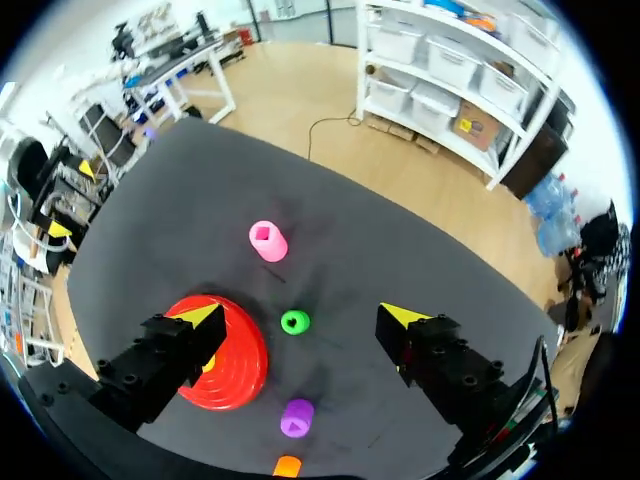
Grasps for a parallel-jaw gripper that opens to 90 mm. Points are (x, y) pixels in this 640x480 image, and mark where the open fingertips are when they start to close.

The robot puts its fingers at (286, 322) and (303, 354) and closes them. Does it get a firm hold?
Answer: No

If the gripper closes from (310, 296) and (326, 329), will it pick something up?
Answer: No

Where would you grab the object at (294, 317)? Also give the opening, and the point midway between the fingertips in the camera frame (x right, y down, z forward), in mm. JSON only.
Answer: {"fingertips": [[293, 303], [300, 341]], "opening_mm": 46, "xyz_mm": [-13, 103, 230]}

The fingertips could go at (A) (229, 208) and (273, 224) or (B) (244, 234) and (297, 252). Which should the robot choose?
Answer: B

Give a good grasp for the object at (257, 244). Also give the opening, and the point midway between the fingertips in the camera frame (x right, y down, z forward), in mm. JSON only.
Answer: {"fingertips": [[252, 257], [287, 230]], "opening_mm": 57, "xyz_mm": [-49, 13, 271]}

